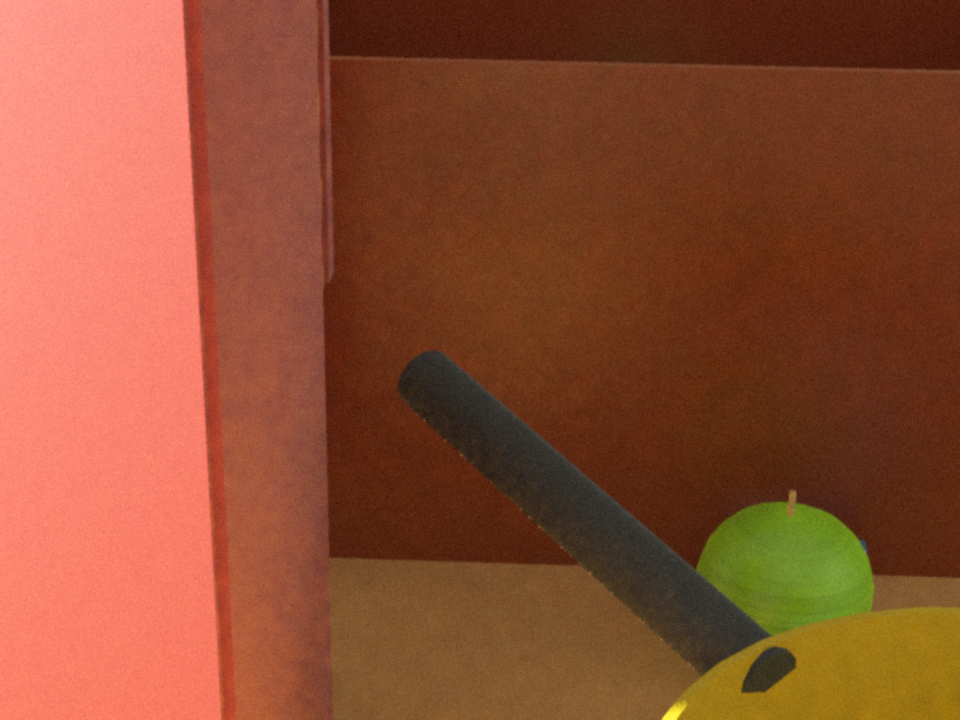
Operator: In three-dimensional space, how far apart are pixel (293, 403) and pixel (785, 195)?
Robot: around 256 mm
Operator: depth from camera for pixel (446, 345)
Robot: around 696 mm
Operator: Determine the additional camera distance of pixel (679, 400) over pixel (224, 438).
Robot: around 303 mm
